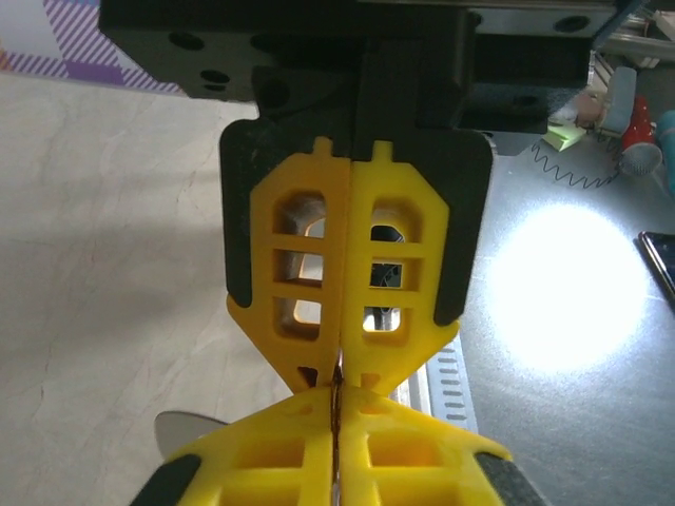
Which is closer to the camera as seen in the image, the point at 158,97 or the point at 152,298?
the point at 152,298

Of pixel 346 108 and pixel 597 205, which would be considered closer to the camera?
pixel 346 108

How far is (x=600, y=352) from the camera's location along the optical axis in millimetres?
438

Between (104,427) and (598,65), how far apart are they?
1105mm

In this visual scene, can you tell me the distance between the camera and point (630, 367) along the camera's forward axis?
432mm

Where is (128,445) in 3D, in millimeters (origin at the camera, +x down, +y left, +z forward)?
(151, 161, 325)

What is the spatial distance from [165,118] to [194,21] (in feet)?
1.856

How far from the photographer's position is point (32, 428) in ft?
1.058

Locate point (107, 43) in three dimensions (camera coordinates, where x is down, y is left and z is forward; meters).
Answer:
(-0.328, 0.349, 0.637)

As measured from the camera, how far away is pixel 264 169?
8.1 centimetres

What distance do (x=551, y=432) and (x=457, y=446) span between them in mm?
385

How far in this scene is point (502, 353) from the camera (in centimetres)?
42.2

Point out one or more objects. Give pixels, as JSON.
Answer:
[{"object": "keyring", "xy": [338, 388]}]

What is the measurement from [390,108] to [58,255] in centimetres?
45.3

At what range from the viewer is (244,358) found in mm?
381

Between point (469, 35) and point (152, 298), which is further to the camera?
point (152, 298)

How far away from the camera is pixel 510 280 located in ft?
1.582

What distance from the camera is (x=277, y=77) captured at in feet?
0.264
